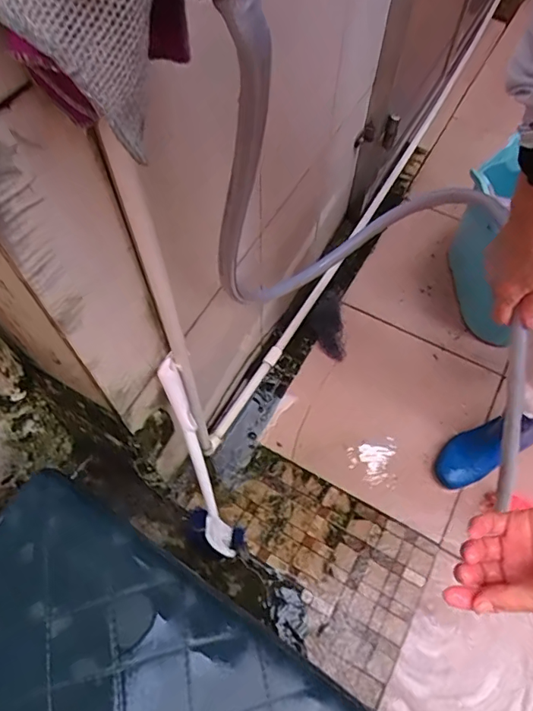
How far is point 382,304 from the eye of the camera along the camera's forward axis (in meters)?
1.150

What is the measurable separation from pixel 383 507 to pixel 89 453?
0.585 m

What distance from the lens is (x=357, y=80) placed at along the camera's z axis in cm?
87.4

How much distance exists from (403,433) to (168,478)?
0.481 meters

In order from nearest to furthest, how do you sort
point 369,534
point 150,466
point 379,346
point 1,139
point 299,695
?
point 1,139
point 299,695
point 150,466
point 369,534
point 379,346

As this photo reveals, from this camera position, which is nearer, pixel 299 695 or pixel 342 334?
pixel 299 695

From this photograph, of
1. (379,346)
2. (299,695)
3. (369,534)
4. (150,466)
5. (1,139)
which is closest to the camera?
(1,139)

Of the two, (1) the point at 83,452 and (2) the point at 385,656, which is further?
(1) the point at 83,452

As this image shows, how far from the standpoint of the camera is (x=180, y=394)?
0.661 meters

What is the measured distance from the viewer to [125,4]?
222 mm

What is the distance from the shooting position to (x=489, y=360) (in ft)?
3.441

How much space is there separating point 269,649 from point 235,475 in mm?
491

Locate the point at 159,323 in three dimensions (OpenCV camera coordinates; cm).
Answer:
(-12.7, -3.8, 57.8)

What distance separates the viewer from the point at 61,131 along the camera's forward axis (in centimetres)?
33.8

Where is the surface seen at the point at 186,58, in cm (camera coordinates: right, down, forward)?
(-5.4, -19.9, 32.4)

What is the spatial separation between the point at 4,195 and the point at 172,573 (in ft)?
1.275

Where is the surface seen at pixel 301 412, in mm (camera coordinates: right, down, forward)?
(74, 120, 1016)

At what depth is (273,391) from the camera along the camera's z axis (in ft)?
3.393

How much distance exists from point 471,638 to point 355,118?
97.0cm

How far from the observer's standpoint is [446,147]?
4.498 feet

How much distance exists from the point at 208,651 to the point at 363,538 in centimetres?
50.0

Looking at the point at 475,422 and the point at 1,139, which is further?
the point at 475,422

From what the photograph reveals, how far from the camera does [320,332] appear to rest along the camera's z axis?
43.34 inches
